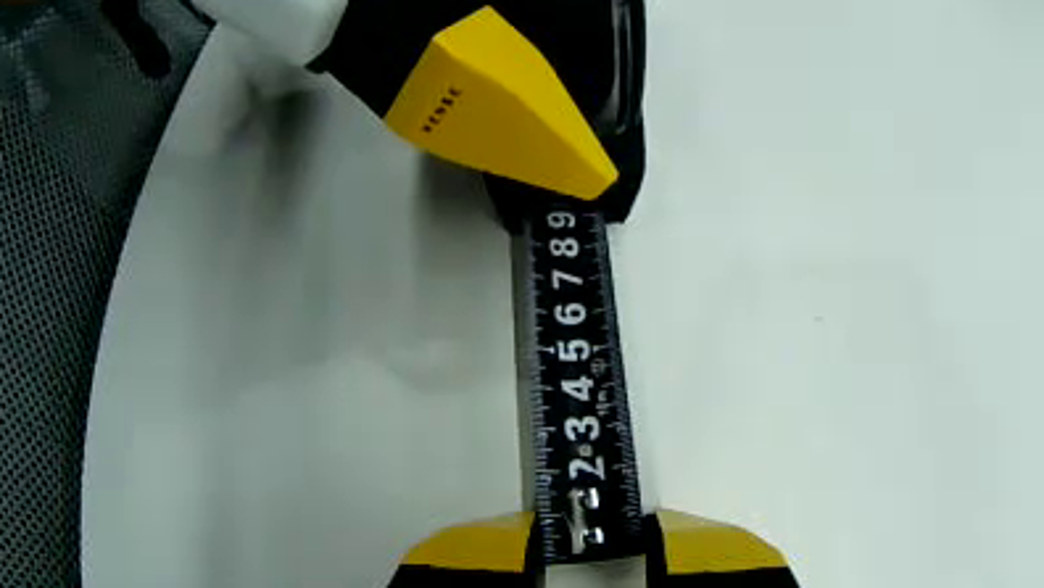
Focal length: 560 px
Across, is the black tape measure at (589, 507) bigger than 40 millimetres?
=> no
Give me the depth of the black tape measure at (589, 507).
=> 113 millimetres
